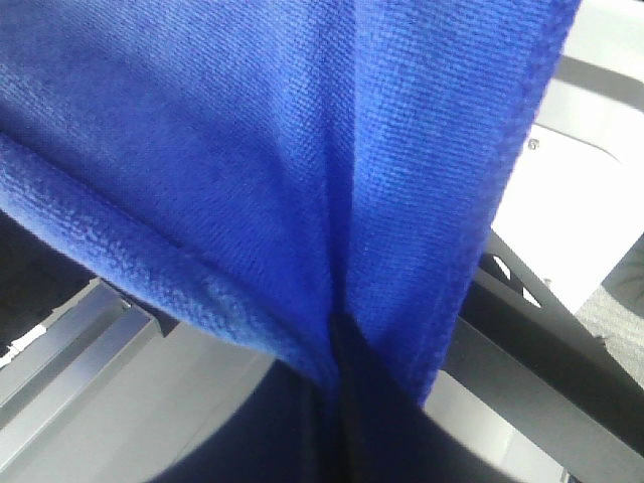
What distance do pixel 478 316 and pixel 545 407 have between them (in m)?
0.057

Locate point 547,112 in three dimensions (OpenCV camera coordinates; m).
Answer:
(0.171, -0.085, 0.385)

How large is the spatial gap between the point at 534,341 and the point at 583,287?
0.232 meters

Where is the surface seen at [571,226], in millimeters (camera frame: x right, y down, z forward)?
(212, 2, 432)

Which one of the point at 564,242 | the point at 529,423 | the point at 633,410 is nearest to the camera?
the point at 633,410

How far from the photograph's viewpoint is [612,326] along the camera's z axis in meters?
1.282

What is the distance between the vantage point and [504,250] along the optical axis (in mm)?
360

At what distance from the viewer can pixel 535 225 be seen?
0.450 meters

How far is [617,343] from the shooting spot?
1.308 metres

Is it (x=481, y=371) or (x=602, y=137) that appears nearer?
(x=481, y=371)

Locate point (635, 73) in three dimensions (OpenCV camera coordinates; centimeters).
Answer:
(24.5, -11.7, 39.7)

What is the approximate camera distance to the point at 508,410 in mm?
298

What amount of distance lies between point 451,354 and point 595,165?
7.47 inches

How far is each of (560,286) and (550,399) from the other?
247mm

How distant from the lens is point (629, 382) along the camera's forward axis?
9.87 inches

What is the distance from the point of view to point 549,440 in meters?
0.276

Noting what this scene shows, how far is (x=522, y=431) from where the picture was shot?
29.5cm

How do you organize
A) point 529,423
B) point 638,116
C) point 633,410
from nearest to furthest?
point 633,410 → point 529,423 → point 638,116

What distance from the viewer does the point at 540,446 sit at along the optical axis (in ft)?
0.938

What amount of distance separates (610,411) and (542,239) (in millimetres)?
234

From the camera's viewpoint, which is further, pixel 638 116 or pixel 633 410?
pixel 638 116

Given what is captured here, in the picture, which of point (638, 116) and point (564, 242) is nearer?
point (638, 116)
